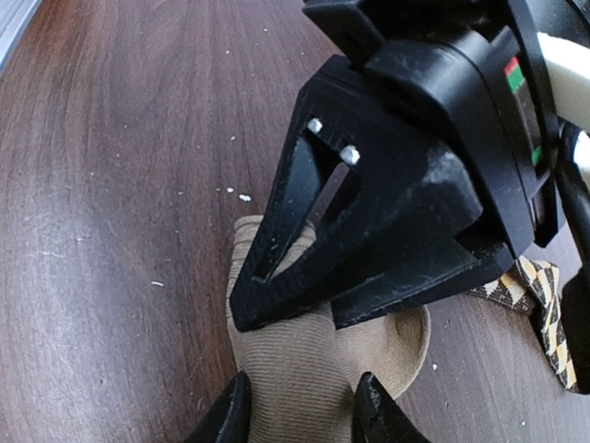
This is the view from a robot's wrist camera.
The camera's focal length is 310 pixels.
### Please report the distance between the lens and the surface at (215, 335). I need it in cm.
10.2 centimetres

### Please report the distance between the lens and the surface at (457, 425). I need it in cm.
12.5 centimetres

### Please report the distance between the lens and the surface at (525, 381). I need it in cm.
16.1 centimetres

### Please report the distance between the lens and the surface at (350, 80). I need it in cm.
7.5 centimetres

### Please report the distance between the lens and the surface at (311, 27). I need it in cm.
22.7 centimetres

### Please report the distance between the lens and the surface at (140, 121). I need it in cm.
12.5 centimetres

